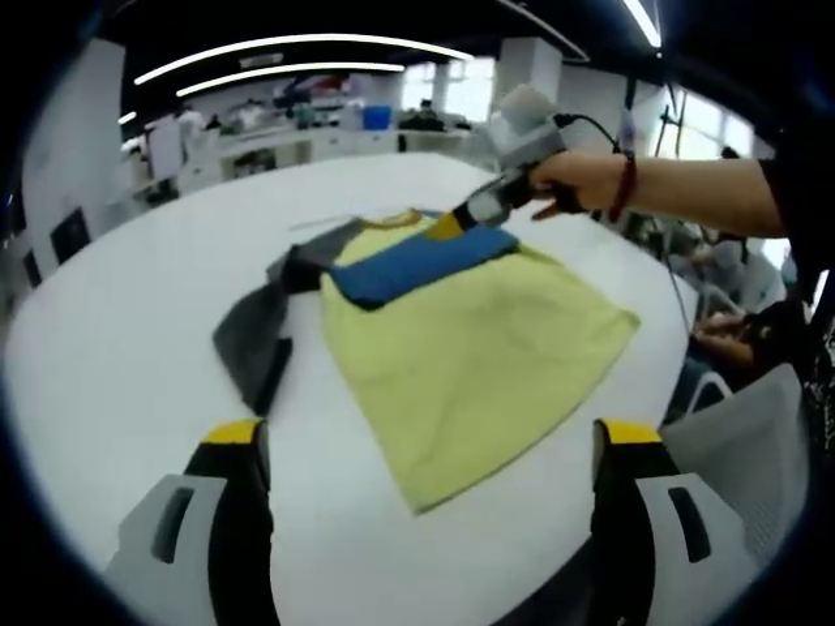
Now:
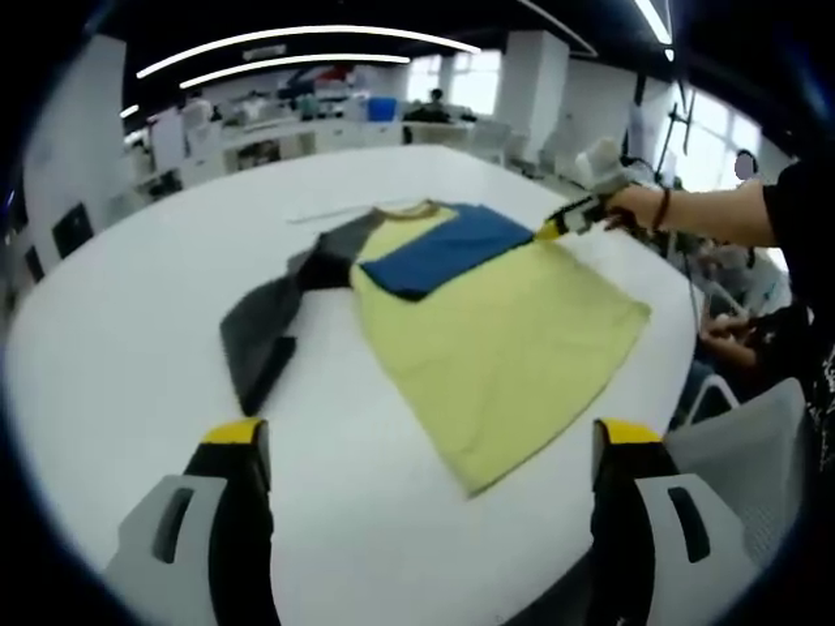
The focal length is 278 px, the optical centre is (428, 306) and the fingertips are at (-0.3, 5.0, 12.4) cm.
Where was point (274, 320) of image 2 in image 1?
[267, 325]
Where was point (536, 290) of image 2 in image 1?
[513, 298]
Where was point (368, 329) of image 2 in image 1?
[332, 339]
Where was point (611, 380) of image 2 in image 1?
[590, 394]
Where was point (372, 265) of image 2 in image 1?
[340, 274]
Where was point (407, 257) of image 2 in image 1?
[376, 266]
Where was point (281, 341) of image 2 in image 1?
[281, 342]
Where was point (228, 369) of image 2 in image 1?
[226, 373]
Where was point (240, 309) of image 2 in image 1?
[231, 318]
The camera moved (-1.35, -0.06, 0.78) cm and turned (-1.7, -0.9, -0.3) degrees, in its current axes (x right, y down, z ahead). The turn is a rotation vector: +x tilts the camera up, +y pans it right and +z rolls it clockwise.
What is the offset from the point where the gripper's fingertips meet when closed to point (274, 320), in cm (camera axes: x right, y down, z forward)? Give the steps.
Same point in image 1: (267, 325)
Lens distortion: too large to triangulate
Depth ~ 23.8 cm
Right of the camera ~ -14.8 cm
Down from the camera ~ 1.3 cm
From the fingertips = (right, down, depth) - fingertips = (-14.8, 1.3, 23.8) - (-0.3, 5.0, 12.4) = (-14.5, -3.7, 11.4) cm
Between the fingers? no
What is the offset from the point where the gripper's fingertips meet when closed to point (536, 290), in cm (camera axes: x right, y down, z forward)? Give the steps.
Same point in image 1: (513, 298)
Lens distortion: too large to triangulate
Depth ~ 34.0 cm
Right of the camera ~ 14.1 cm
Down from the camera ~ -2.1 cm
From the fingertips = (right, down, depth) - fingertips = (14.1, -2.1, 34.0) - (-0.3, 5.0, 12.4) = (14.4, -7.1, 21.6) cm
Between the fingers? no
